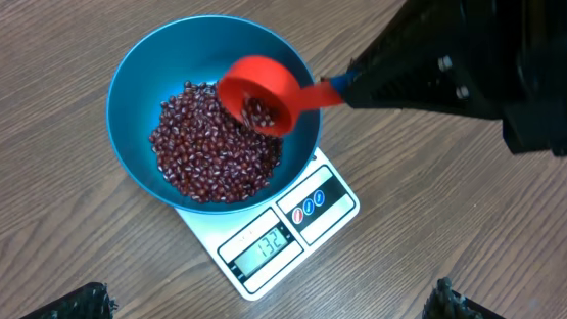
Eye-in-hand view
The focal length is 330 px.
Operator check: the red scoop left or right of TCP? Left.
Relative to the gripper, how far over to the left or right is the blue bowl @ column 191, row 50 in inches? Roughly is fine. 3 inches to the left.
Distance from the jaw tips to the white scale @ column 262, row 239 along the approach axis in inches? Roughly is fine. 8 inches.
Estimate how much forward motion is left before the fingertips draw even with the blue bowl. I need it in inches. Roughly is fine. 10 inches.
How much farther forward along the approach axis is the red scoop than the fingertips in inches? Roughly is fine. 6 inches.
Am I supposed to move up or down in my camera frame to point at the red scoop? Up.
